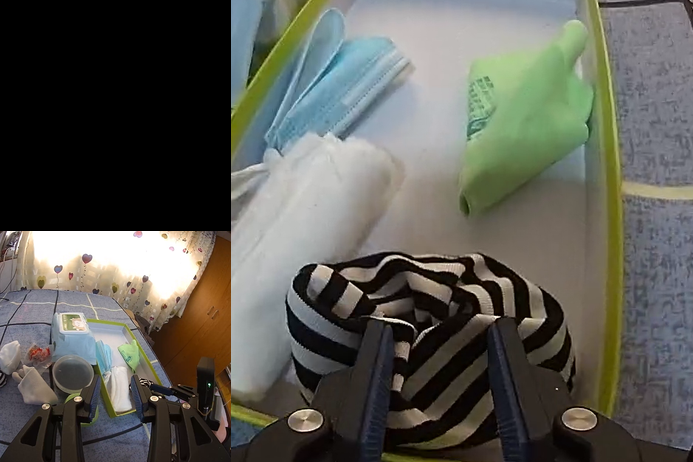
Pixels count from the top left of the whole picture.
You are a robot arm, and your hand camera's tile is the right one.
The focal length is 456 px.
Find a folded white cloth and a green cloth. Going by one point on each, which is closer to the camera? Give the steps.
Folded white cloth: at (290, 245), depth ≈ 14.7 cm
Green cloth: at (523, 113), depth ≈ 17.5 cm
Depths: 14.7 < 17.5
Closer: folded white cloth
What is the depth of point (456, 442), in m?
0.111
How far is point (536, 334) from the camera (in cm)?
12.6
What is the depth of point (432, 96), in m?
0.221
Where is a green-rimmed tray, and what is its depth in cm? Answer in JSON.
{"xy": [611, 128], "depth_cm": 16.4}
